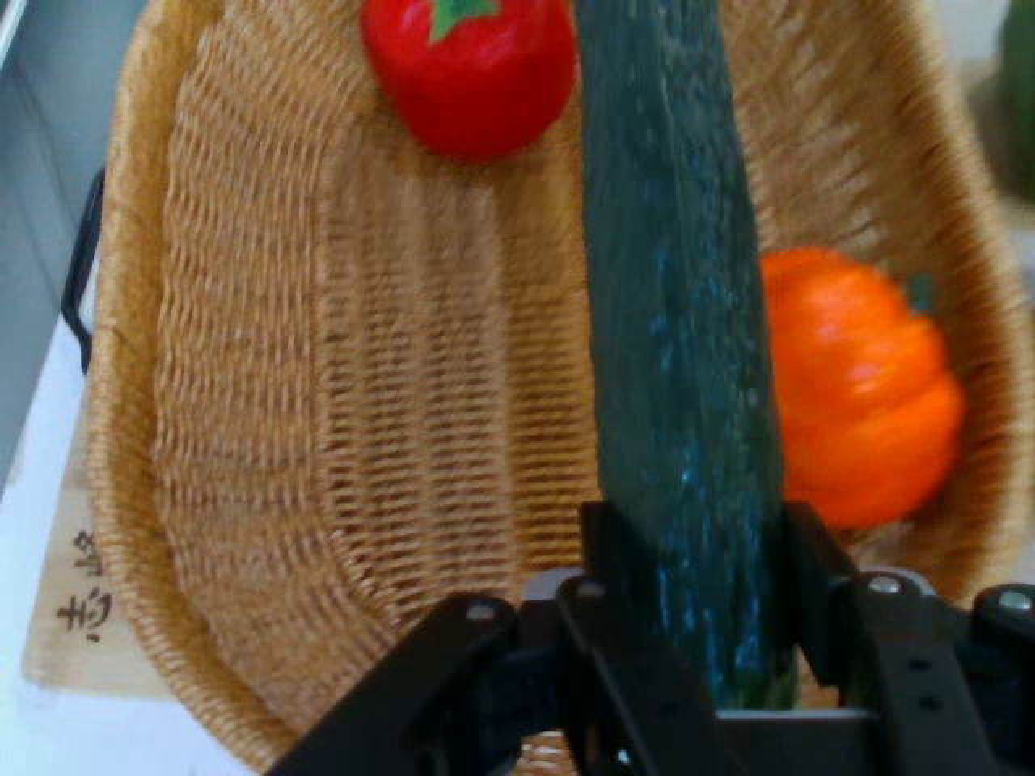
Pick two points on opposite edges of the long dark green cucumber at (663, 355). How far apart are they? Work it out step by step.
Actual size ≈ 3.2 cm
Opposite edges: (594, 360), (768, 349)
Apparent size = √((768 − 594)² + (360 − 349)²) = 174 px
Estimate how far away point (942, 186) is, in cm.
28.8
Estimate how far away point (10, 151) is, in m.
0.37
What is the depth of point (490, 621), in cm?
13.0
